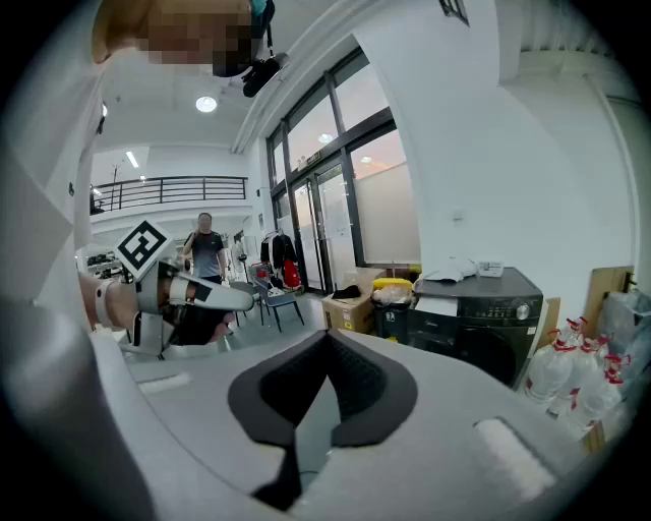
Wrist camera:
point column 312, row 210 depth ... 271.8cm
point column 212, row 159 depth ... 348.1cm
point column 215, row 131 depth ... 302.0cm
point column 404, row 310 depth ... 122.7cm
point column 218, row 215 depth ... 371.9cm
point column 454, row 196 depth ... 105.6cm
